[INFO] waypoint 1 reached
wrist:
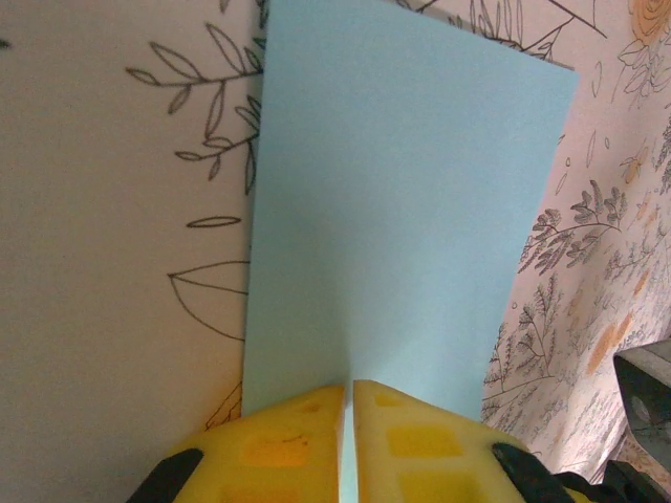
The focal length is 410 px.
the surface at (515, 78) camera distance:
93 mm
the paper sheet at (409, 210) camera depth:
85 mm
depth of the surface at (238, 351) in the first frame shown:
70 mm
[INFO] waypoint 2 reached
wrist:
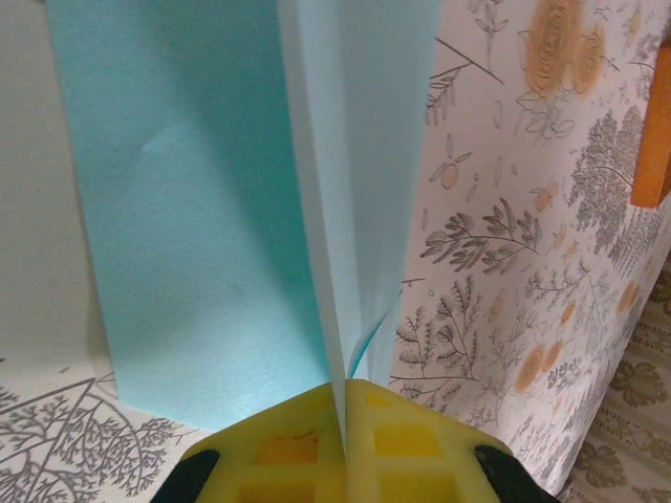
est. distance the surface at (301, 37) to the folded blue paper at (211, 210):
46 mm
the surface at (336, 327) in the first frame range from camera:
83 mm
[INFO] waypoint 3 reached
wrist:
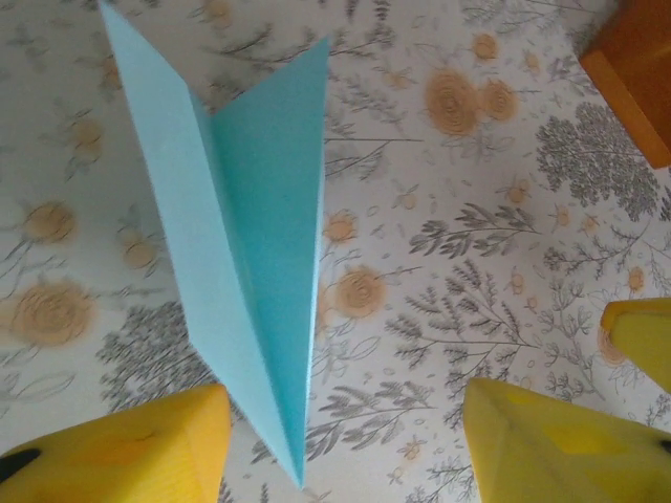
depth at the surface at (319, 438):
217 mm
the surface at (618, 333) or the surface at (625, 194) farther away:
The surface at (625, 194)
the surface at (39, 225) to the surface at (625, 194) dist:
401 mm
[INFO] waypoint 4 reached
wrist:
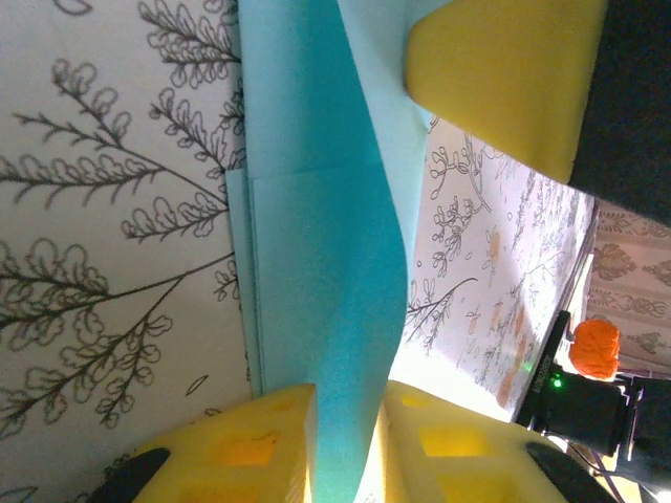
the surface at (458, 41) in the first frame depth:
77 mm
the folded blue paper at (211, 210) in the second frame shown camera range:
94 mm
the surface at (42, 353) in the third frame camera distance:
173 mm
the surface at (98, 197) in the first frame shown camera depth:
48 mm
